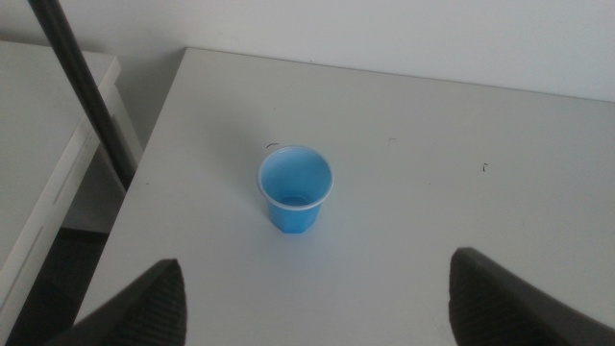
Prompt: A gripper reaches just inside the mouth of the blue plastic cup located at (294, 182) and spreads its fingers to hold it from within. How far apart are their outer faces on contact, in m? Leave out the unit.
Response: 0.062

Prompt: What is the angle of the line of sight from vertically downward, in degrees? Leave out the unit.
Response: 35

